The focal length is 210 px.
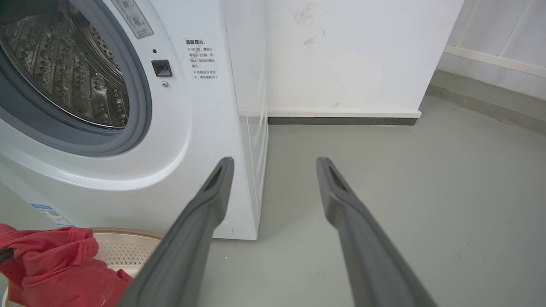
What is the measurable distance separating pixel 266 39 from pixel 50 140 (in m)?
0.69

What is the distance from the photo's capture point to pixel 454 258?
0.53 metres

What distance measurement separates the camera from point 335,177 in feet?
0.33

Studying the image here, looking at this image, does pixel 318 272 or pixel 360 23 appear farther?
pixel 360 23

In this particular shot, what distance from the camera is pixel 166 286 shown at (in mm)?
56

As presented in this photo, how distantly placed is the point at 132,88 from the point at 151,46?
0.240 feet

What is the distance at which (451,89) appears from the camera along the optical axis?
43.60 inches

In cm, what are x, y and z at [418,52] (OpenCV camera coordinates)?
(54.4, -36.5, 76.6)

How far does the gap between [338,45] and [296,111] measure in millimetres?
307

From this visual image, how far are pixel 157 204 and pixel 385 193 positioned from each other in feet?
2.20

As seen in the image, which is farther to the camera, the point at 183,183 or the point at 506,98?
the point at 506,98

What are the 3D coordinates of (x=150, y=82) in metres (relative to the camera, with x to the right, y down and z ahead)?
(-0.173, -0.097, 0.299)

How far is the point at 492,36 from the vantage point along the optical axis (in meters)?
1.01

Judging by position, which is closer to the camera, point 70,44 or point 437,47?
point 70,44

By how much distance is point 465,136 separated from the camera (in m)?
0.90

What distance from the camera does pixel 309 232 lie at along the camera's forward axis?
603 millimetres

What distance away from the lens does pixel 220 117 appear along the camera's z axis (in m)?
0.31
